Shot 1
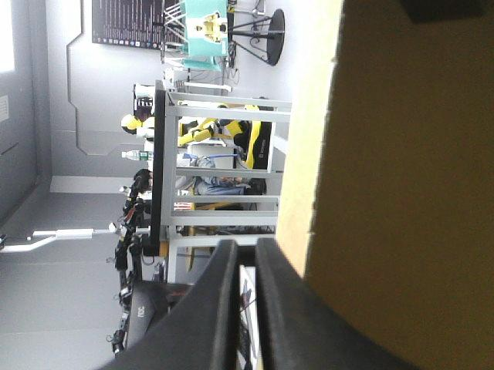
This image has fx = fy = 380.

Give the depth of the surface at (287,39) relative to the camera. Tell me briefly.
Somewhere near 3.16 m.
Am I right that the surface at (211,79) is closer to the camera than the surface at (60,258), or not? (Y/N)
N
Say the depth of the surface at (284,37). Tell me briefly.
Looks like 3.21 m.
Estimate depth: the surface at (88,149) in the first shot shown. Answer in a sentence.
I'd say 5.70 m.
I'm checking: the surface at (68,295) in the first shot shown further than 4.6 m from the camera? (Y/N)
N
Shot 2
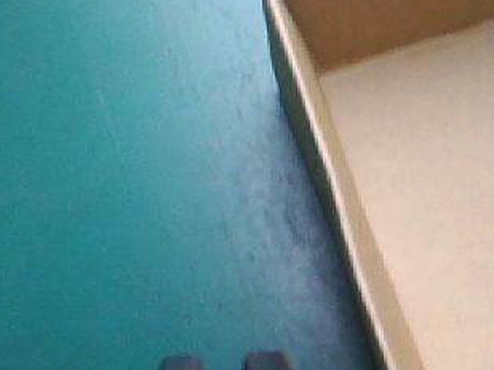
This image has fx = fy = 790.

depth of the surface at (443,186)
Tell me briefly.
Estimated at 0.36 m.
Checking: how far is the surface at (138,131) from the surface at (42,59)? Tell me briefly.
0.06 m
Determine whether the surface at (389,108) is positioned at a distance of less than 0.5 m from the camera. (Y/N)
Y
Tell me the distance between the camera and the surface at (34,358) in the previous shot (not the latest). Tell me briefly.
Close to 2.80 m.
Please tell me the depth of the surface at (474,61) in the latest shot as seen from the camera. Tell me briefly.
Roughly 0.37 m from the viewpoint.
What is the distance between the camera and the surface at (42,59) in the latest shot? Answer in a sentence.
I'd say 0.39 m.
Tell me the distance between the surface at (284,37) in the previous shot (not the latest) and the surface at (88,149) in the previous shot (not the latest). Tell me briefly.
Straight line: 3.72 m.
